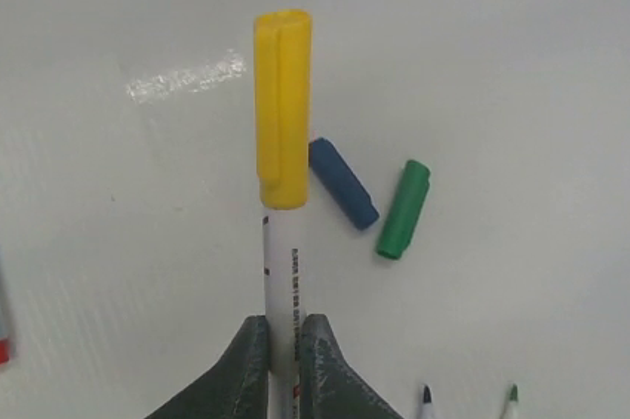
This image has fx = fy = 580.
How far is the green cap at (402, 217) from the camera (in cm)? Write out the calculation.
True size ~ 4.2 cm
Opposite edges: (389, 258), (420, 164)
Size in pixels = sqrt((420 - 389)**2 + (258 - 164)**2) = 99 px
Depth = focal length * true size / size in pixels = 580 * 4.2 / 99 = 24.6 cm
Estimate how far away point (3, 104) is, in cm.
19.8
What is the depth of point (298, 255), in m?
0.131
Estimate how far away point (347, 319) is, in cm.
23.4
